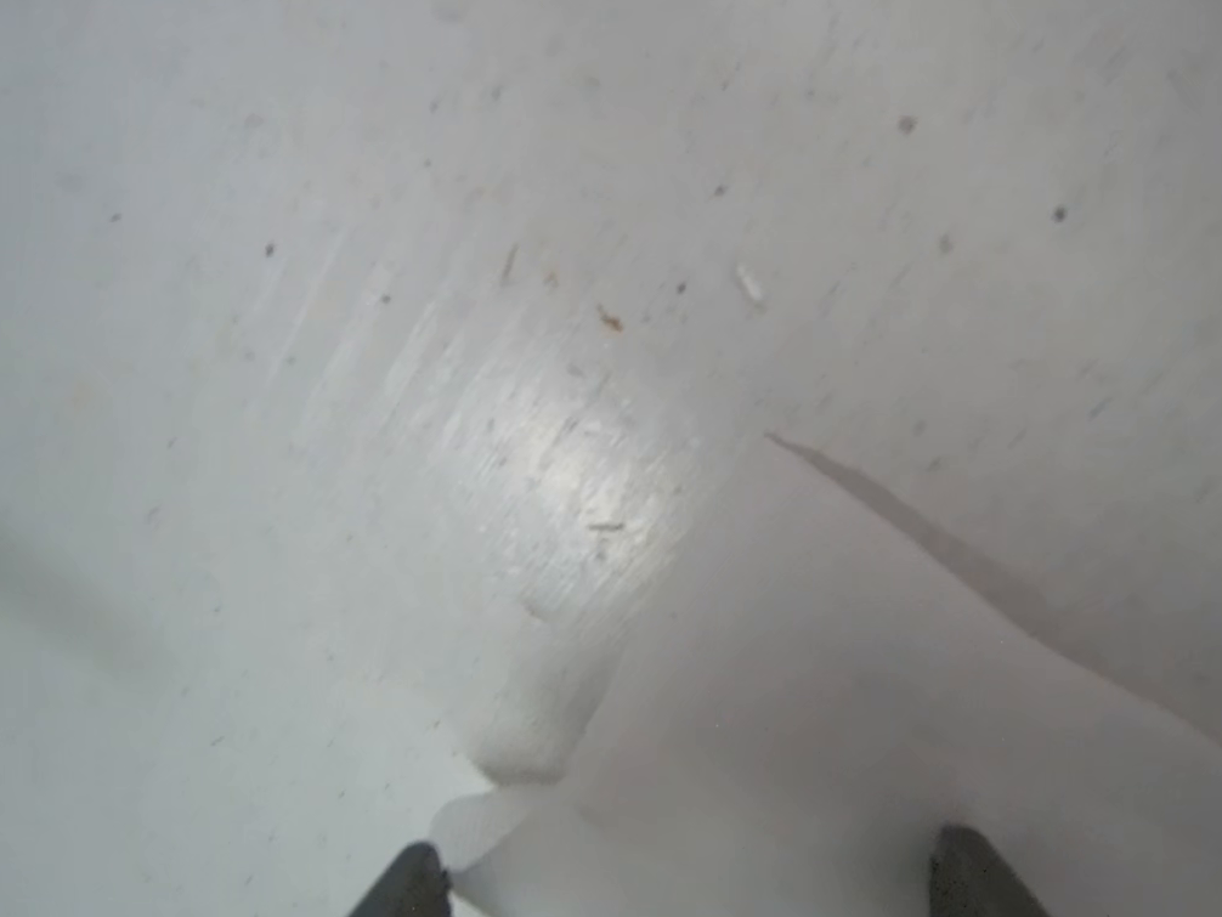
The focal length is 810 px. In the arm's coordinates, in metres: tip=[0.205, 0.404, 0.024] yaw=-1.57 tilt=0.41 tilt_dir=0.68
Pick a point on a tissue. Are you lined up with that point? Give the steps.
Tissue: pixel (866, 794)
Where the gripper would land: (656, 832)
Offset right in the image ≈ 0.025 m
Offset up in the image ≈ 0.009 m
Image right, in the arm's axes = (cos(yaw), sin(yaw)) = (cos(-1.57), sin(-1.57)) = (0.001, -1.000)
Image up, in the arm's axes = (-sin(yaw), cos(yaw)) = (1.000, 0.001)
Move = offset right × image right + offset up × image up = 0.025 × (0.001, -1.000) + 0.009 × (1.000, 0.001) = (0.009, -0.025) m
Target = tip + move = (0.205, 0.404) + (0.009, -0.025) = (0.214, 0.379) m
Length of the move = √(0.009² + (-0.025)²) = 0.027 m
Lined up (within 0.02 m)? 0.027 ≥ 0.02, so no
